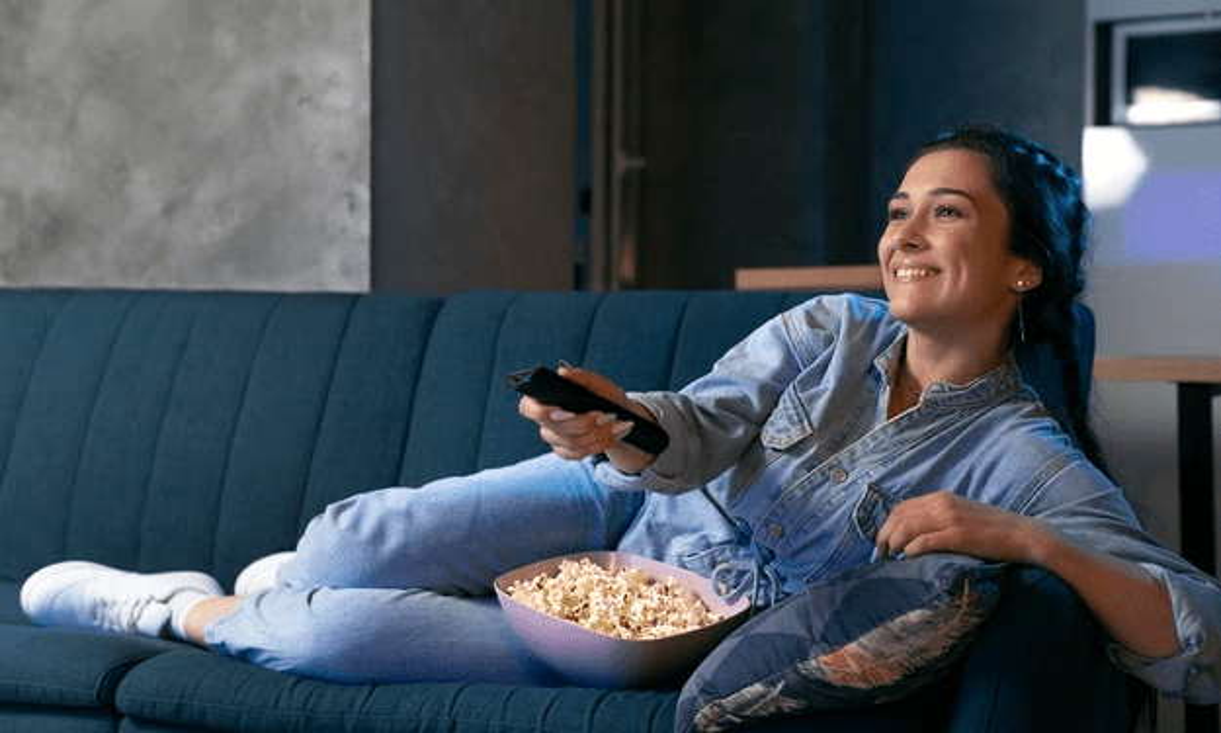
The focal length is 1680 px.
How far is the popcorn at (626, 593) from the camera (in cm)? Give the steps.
Endpoints: (514, 579), (696, 630)
Real size ~ 21.9 cm
Size in the image = sqrt((696 - 514)**2 + (630 - 579)**2) = 189 px
Depth = focal length * real size / size in the image = 1680 * 21.9 / 189 = 194.7 cm
